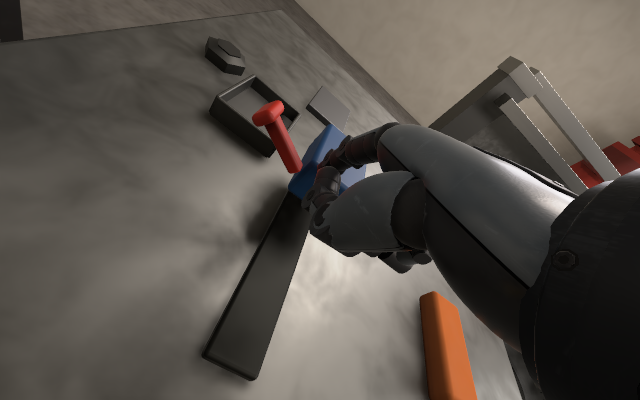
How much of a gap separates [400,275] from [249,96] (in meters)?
0.317

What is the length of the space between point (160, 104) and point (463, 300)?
298 millimetres

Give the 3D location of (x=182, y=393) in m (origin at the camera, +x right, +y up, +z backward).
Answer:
(-0.079, -0.112, -0.150)

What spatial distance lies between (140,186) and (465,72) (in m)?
5.524

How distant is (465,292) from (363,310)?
0.755 feet

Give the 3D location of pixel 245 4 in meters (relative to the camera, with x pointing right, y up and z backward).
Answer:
(-0.823, 2.159, -2.863)

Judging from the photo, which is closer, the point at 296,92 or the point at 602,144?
the point at 296,92

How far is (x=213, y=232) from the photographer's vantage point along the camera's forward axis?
8.54 inches

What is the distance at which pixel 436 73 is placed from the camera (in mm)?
4605

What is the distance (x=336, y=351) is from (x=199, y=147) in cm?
23.1

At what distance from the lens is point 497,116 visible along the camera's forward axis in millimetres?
1591

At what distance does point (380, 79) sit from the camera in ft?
15.917

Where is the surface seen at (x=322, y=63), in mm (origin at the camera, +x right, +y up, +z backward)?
(6, 347, -658)

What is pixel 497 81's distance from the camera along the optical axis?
150.6cm

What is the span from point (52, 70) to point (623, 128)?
708.8cm

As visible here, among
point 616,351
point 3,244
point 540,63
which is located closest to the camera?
point 616,351

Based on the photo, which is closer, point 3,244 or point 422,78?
point 3,244

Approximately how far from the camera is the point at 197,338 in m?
0.169

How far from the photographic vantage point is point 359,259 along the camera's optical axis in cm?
31.7

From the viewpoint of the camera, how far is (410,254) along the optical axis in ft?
0.441

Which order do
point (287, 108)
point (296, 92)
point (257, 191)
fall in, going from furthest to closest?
point (296, 92), point (287, 108), point (257, 191)

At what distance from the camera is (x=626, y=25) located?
374.9 centimetres

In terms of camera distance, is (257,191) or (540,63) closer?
(257,191)
